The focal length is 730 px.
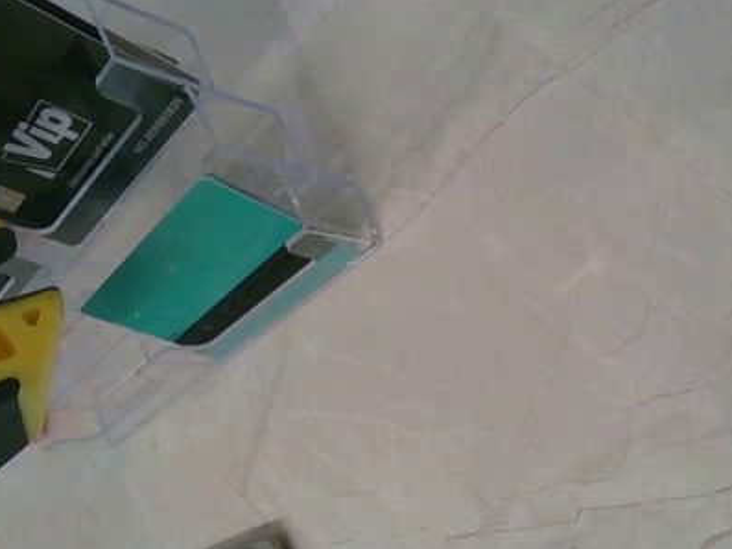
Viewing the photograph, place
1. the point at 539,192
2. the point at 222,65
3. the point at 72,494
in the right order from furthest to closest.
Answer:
the point at 72,494, the point at 222,65, the point at 539,192

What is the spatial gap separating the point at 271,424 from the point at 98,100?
0.424ft

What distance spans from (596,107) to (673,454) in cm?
9.3

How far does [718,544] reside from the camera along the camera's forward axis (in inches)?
6.71

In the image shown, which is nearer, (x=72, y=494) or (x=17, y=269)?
(x=17, y=269)

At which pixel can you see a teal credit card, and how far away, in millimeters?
(200, 277), 246 millimeters

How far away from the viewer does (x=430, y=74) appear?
223 mm

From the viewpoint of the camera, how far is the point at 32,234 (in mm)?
262

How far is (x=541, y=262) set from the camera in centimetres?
20.1

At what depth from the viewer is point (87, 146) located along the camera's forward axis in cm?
23.2

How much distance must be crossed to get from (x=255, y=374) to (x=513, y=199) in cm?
13.0

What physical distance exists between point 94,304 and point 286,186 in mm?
79

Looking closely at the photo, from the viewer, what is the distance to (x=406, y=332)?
0.23m

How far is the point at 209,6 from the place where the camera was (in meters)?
0.29

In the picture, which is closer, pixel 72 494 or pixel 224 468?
pixel 224 468

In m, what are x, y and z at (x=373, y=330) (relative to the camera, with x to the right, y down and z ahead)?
(0.003, 0.019, 0.243)

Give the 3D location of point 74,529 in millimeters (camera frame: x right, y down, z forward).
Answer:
(-154, 136, 389)

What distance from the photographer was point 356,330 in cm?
24.8
